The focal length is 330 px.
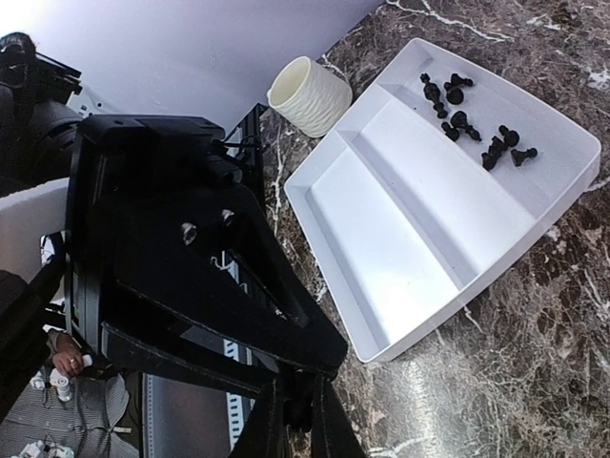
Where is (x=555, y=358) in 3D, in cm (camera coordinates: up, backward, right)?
(-9.4, -17.4, 18.9)

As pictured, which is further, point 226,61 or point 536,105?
point 226,61

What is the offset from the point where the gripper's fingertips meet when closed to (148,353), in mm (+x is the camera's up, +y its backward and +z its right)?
(10, -5, -51)

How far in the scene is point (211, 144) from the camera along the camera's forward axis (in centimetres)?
11.9

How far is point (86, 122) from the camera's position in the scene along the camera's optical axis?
8.2cm

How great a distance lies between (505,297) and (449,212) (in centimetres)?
9.6

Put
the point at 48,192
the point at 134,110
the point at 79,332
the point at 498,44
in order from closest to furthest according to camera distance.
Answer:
1. the point at 48,192
2. the point at 79,332
3. the point at 498,44
4. the point at 134,110

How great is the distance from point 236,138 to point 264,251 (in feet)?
2.117

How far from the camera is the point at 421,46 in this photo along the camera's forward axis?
338 mm

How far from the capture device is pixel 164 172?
0.336 ft

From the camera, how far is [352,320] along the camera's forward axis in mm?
298

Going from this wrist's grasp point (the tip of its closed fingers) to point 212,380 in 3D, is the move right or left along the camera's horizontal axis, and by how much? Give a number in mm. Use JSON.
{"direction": "left", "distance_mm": 29}

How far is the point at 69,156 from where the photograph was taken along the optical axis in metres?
0.112

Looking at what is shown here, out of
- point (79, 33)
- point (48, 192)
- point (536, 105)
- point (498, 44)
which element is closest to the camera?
point (48, 192)

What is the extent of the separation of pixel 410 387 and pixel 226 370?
218mm

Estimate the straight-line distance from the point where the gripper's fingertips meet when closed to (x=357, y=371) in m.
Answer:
0.234

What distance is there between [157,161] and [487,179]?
26.9 centimetres

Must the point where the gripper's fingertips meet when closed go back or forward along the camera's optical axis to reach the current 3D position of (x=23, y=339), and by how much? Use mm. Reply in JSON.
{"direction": "back", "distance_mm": 35}

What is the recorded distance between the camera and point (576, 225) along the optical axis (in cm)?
19.0

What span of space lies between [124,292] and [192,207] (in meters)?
0.038

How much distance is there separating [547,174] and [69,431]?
3.774ft

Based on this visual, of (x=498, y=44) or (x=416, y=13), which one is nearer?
(x=498, y=44)

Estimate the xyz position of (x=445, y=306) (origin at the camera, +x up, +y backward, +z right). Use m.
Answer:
(-0.059, -0.227, 0.114)

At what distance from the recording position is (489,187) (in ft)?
0.841

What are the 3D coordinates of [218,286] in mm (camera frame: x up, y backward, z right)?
(-16, -90, -22)

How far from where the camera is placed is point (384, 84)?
369 millimetres
